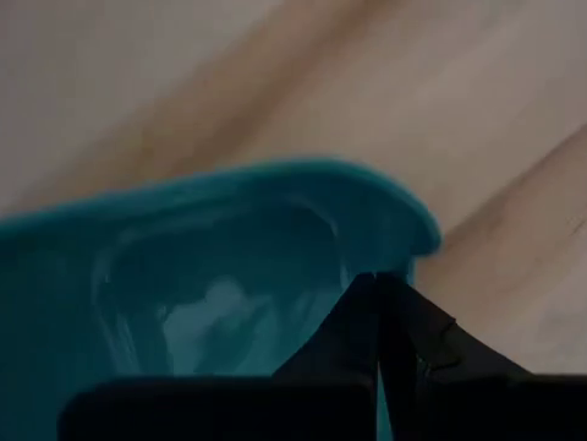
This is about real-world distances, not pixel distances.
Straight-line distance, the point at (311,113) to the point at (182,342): 8.7 centimetres.
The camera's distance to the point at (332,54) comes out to 12.6 centimetres.
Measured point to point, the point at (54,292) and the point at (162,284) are 3.3 centimetres apart.
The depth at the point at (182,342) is 13.6 centimetres.
